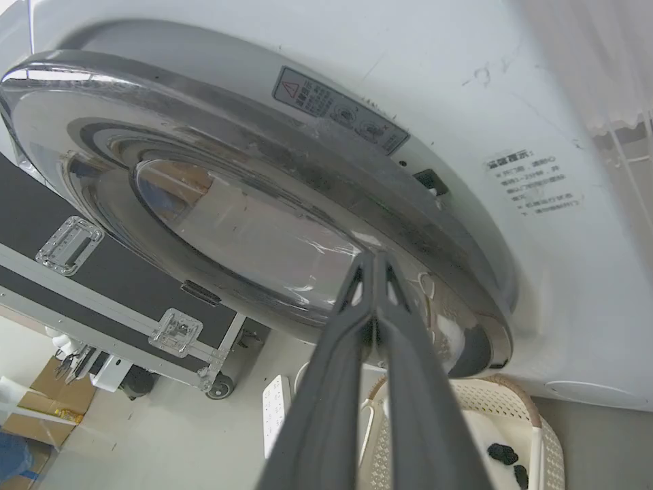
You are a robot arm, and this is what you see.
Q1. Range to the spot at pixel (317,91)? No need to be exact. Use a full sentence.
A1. From the lens, the spot at pixel (317,91) is about 19 cm away.

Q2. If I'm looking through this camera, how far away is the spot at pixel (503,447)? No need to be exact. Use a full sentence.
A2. The camera is separated from the spot at pixel (503,447) by 43 cm.

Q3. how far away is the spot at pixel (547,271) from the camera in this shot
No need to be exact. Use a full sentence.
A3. The range from the camera to the spot at pixel (547,271) is 20 cm.

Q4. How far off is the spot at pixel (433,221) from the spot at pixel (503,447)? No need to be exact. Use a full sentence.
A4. distance from the spot at pixel (503,447) to the spot at pixel (433,221) is roughly 45 cm

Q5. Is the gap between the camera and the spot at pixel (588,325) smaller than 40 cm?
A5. yes

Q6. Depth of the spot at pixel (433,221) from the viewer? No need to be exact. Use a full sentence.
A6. Relative to the camera, the spot at pixel (433,221) sits at a depth of 15 cm.

